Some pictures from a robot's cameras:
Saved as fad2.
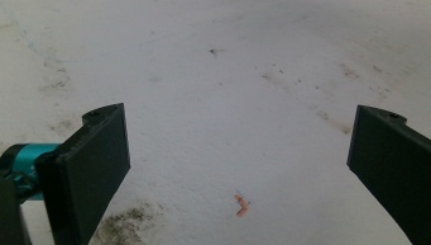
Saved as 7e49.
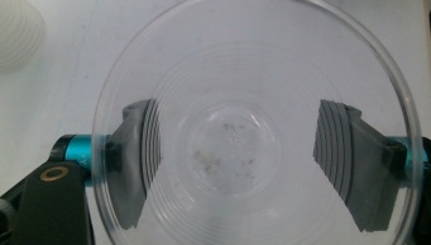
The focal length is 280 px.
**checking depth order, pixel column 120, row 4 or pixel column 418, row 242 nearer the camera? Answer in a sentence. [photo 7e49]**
Pixel column 418, row 242 sits closer.

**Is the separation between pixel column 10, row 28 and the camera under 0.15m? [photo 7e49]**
no

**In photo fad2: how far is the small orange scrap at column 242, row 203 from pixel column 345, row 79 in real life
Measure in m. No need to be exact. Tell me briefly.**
Roughly 0.15m in a straight line.

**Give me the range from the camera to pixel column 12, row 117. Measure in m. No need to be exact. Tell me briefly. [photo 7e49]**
Around 0.22m.

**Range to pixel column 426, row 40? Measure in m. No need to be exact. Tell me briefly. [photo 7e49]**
Roughly 0.24m from the viewpoint.

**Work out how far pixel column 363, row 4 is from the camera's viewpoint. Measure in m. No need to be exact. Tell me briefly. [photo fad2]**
Looks like 0.37m.

